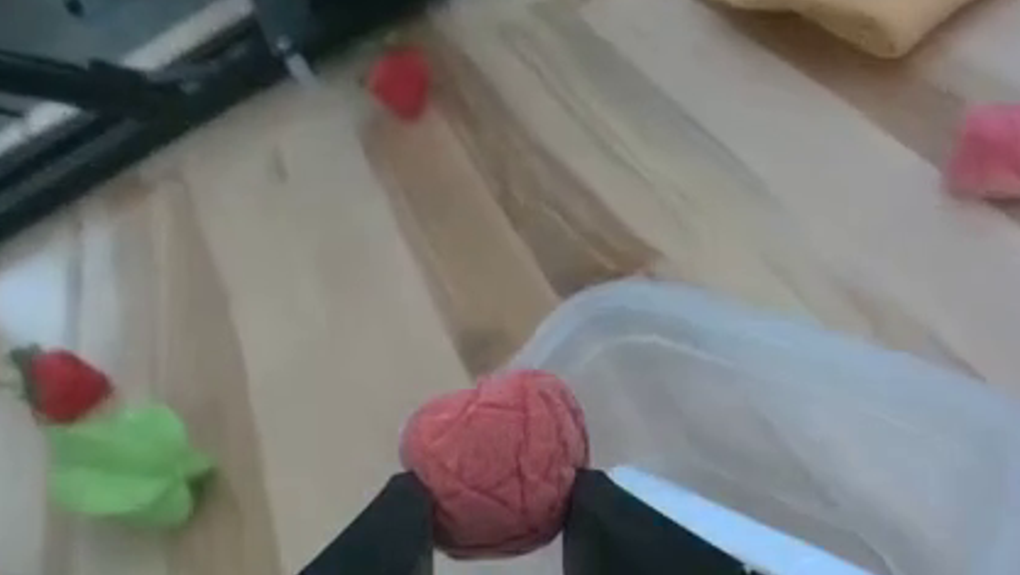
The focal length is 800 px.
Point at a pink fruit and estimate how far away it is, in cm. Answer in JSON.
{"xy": [490, 458], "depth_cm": 9.7}
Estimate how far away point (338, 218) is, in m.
0.390
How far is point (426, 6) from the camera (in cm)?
48.8
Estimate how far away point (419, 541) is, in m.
0.084
